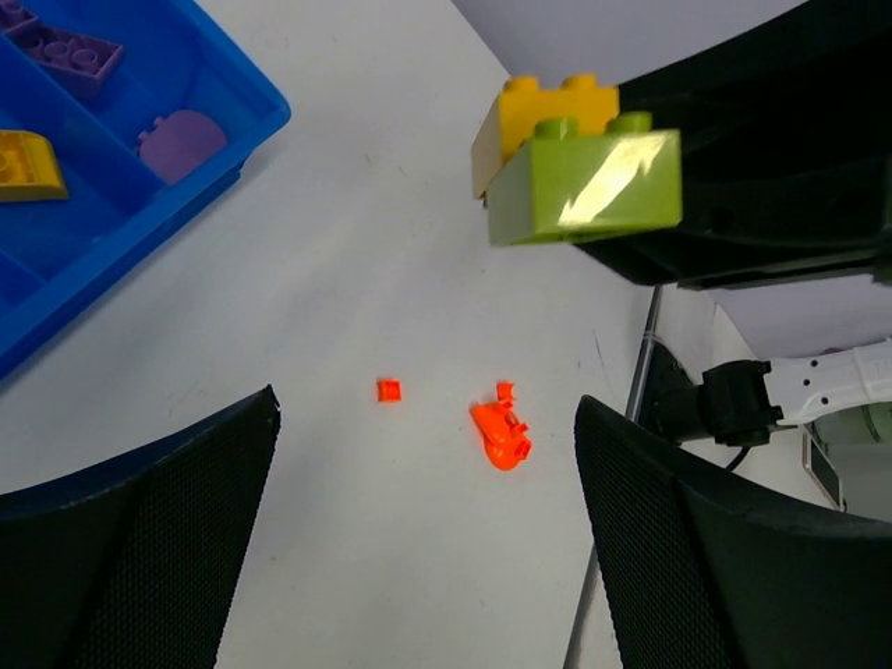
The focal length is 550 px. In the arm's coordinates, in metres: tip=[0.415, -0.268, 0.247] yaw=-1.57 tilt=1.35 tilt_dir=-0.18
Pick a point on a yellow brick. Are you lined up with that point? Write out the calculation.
Yellow brick: pixel (29, 167)
Where the gripper would land if lowered vertically: (192, 490)
Error right in the image ≈ -0.121 m
Error up in the image ≈ 0.152 m
Image right, in the arm's axes = (cos(yaw), sin(yaw)) = (cos(-1.57), sin(-1.57)) = (0.001, -1.000)
Image up, in the arm's axes = (-sin(yaw), cos(yaw)) = (1.000, 0.001)
Move = error right × image right + error up × image up = -0.121 × (0.001, -1.000) + 0.152 × (1.000, 0.001) = (0.152, 0.121) m
Goal = tip + move = (0.415, -0.268) + (0.152, 0.121) = (0.567, -0.147) m
Length of the move = √(0.152² + 0.121²) = 0.194 m
Lined up (within 0.02 m)? 0.194 ≥ 0.02, so no
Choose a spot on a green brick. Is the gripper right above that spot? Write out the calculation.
Green brick: pixel (572, 187)
Where the gripper would land if lowered vertically: (192, 490)
Error right in the image ≈ -0.006 m, ignoring height (the point only appears right of the landing spot because of the viewpoint)
Error up in the image ≈ 0.031 m
Image right, in the arm's axes = (cos(yaw), sin(yaw)) = (cos(-1.57), sin(-1.57)) = (0.001, -1.000)
Image up, in the arm's axes = (-sin(yaw), cos(yaw)) = (1.000, 0.001)
Move = error right × image right + error up × image up = -0.006 × (0.001, -1.000) + 0.031 × (1.000, 0.001) = (0.031, 0.006) m
Goal = tip + move = (0.415, -0.268) + (0.031, 0.006) = (0.446, -0.262) m
Length of the move = √(0.031² + 0.006²) = 0.032 m
Lined up (within 0.02 m)? 0.032 ≥ 0.02, so no
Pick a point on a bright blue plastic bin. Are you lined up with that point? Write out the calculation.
Bright blue plastic bin: pixel (200, 68)
Where the gripper would land if lowered vertically: (192, 490)
Error right in the image ≈ -0.059 m
Error up in the image ≈ 0.240 m
Image right, in the arm's axes = (cos(yaw), sin(yaw)) = (cos(-1.57), sin(-1.57)) = (0.001, -1.000)
Image up, in the arm's axes = (-sin(yaw), cos(yaw)) = (1.000, 0.001)
Move = error right × image right + error up × image up = -0.059 × (0.001, -1.000) + 0.240 × (1.000, 0.001) = (0.240, 0.059) m
Goal = tip + move = (0.415, -0.268) + (0.240, 0.059) = (0.655, -0.209) m
Length of the move = √(0.240² + 0.059²) = 0.247 m
Lined up (within 0.02 m)? 0.247 ≥ 0.02, so no
